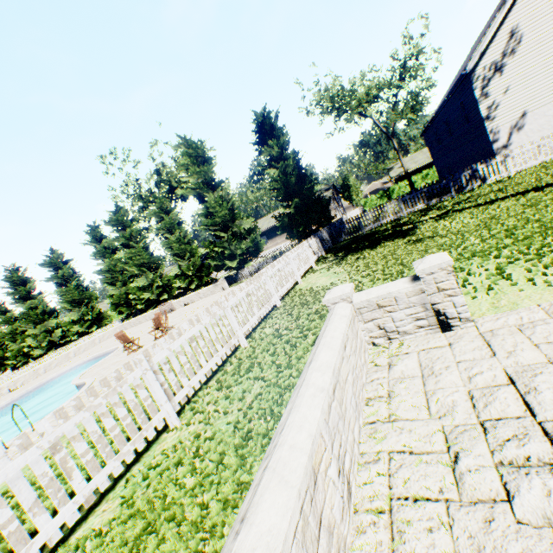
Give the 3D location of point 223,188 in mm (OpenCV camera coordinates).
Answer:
(-4838, -7984, 25172)

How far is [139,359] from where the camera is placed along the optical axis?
4523 mm

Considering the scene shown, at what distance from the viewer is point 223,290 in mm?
23469

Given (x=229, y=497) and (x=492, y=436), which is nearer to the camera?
(x=492, y=436)

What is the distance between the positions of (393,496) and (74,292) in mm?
38803

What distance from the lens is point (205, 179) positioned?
24.3 meters

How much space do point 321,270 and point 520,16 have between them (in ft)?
52.6

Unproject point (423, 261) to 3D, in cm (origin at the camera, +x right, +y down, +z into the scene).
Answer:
(198, -20, 372)

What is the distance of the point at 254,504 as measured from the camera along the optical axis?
1544 mm

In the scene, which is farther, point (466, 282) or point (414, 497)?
point (466, 282)

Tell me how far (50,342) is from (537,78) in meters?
52.5

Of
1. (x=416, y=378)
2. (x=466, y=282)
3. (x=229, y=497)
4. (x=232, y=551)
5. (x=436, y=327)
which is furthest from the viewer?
(x=466, y=282)

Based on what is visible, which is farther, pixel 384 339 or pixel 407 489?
pixel 384 339

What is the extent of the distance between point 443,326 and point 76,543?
16.7ft

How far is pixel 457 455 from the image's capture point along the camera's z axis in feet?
7.13

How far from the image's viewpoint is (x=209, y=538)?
2.43 m

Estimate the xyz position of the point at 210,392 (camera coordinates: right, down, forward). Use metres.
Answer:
(-1.29, 2.27, 5.40)

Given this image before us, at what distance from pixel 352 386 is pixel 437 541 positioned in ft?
4.59

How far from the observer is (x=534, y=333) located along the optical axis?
3051 mm

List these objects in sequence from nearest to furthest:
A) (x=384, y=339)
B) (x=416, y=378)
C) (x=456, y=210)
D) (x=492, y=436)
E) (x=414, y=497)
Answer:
(x=414, y=497) < (x=492, y=436) < (x=416, y=378) < (x=384, y=339) < (x=456, y=210)

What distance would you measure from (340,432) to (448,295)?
2.38m

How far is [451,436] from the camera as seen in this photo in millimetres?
2342

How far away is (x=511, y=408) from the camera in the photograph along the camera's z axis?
2.35 m
